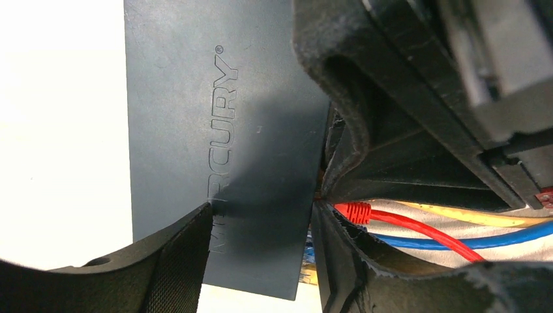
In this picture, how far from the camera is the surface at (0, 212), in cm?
That's 19.8 centimeters.
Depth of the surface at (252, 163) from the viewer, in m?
About 0.140 meters from the camera.
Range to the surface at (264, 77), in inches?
I'd say 5.0 inches.
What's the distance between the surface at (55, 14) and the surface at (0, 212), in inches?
It's about 5.8 inches.
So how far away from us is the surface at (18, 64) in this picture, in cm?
The depth is 16.5 centimeters.
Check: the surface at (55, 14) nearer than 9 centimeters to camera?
Nope.
